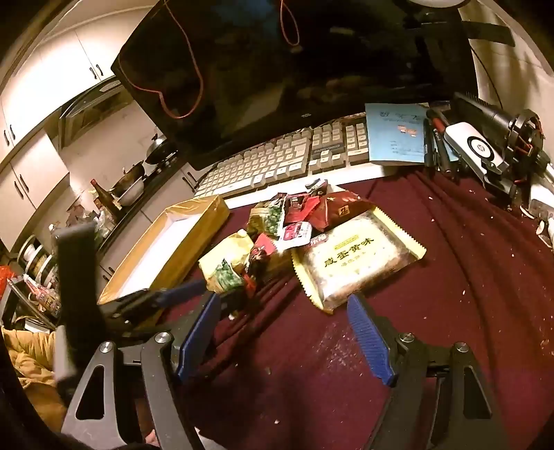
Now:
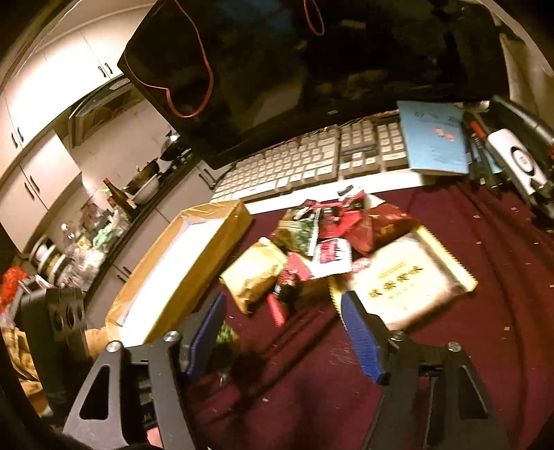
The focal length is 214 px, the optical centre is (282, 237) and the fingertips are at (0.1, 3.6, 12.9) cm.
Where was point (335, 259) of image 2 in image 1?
[297, 236]
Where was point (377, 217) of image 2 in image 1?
[334, 199]
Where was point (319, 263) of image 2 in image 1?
[283, 240]
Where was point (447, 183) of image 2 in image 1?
[407, 173]
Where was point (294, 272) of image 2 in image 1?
[262, 248]
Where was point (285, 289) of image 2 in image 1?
[254, 264]
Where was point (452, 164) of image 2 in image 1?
[410, 155]
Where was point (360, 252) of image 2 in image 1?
[319, 230]
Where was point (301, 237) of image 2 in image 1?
[270, 220]
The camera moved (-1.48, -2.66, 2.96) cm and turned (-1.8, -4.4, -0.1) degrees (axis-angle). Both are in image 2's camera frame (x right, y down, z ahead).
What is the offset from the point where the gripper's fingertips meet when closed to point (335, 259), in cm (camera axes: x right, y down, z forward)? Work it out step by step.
Match in image 1: (297, 236)
Lens distortion: small
Without the rotation = (297, 236) rotated by (1.8, 4.4, 0.1) degrees = (314, 229)
Parallax in y = 229 - 259 = -30 px
Pixels from centre = 229 - 237 = -8 px
Depth = (focal length · move down - pixels from centre · move ahead) / parallax = (214 · (-2.66) - (-8) · 2.96) / (-30) = (-569.24 - (-23.68)) / (-30) = -545.56 / (-30) = 18.2 cm
Right of the camera = (x - centre x) · depth / focal length = (335 - 282) · 18.2 / 214 = 4.5 cm
Down from the camera = (y - centre y) · depth / focal length = (259 - 237) · 18.2 / 214 = 1.9 cm
Offset = (right, down, depth) - fingertips = (4.5, 1.9, 18.2) - (0.1, 3.6, 12.9) = (4.4, -1.7, 5.3) cm
Between the fingers? no
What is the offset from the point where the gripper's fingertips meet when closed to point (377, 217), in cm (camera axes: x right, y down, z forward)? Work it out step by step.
Match in image 1: (334, 199)
Lens distortion: small
Without the rotation = (334, 199) rotated by (1.8, 4.4, 0.1) degrees = (352, 191)
Parallax in y = 191 - 217 = -26 px
Pixels from centre = 191 - 237 = -46 px
Depth = (focal length · move down - pixels from centre · move ahead) / parallax = (214 · (-2.66) - (-46) · 2.96) / (-26) = (-569.24 - (-136.16)) / (-26) = -433.08 / (-26) = 16.7 cm
Right of the camera ≈ 8.1 cm
Down from the camera ≈ -1.7 cm
Offset = (right, down, depth) - fingertips = (8.1, -1.7, 16.7) - (0.1, 3.6, 12.9) = (8.0, -5.3, 3.8) cm
Between the fingers? no
